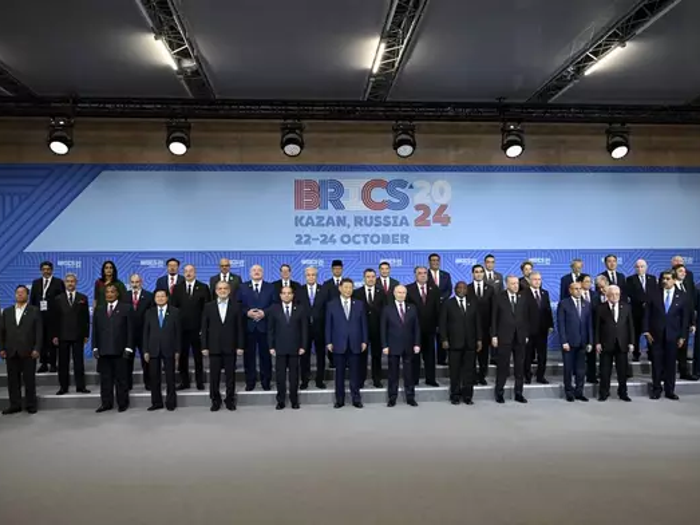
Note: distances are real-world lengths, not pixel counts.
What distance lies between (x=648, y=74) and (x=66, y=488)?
8.48 m

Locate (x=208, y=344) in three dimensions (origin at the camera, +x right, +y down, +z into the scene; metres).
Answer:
(-1.75, 1.01, 6.78)

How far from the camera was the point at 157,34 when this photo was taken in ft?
20.2

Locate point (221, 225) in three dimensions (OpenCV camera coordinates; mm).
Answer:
(-2225, -637, 9532)

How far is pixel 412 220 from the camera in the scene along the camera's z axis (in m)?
9.79

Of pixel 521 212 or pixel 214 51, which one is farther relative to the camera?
pixel 521 212

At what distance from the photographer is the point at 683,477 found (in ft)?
14.0

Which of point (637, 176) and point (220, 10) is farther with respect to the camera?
point (637, 176)

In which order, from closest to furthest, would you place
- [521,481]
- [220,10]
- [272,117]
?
[521,481], [220,10], [272,117]

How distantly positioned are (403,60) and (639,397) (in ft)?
17.8

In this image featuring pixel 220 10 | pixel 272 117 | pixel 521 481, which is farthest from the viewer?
pixel 272 117

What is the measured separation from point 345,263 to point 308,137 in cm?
234

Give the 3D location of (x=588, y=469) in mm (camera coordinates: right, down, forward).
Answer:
(1937, 1681, 4462)

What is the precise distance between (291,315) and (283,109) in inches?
143

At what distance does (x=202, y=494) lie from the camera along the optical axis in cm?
399

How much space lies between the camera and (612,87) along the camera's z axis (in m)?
8.31

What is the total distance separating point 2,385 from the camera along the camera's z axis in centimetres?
785

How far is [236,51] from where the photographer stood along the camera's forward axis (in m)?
6.84

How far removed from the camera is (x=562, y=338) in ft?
23.3

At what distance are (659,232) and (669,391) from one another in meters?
3.90

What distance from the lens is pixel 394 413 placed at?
6455 mm

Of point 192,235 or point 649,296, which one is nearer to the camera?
point 649,296

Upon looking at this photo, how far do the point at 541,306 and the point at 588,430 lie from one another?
236 centimetres
